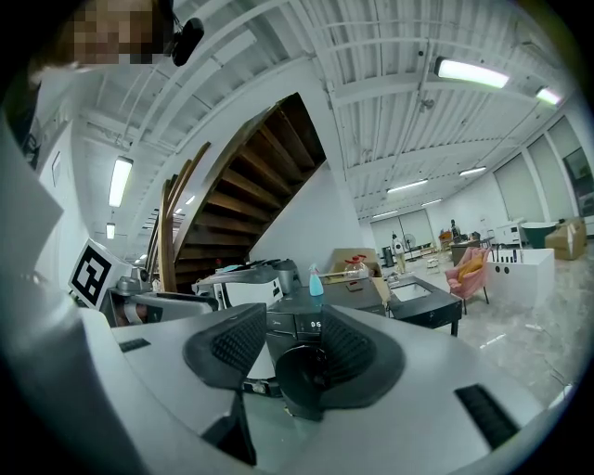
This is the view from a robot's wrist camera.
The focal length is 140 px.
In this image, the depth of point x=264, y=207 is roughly 213.3 cm.
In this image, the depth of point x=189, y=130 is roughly 106.8 cm.
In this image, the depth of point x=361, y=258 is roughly 128.3 cm.
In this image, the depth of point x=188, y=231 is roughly 127.2 cm.
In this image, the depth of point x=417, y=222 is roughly 459.9 cm.
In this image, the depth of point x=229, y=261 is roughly 221.1 cm.
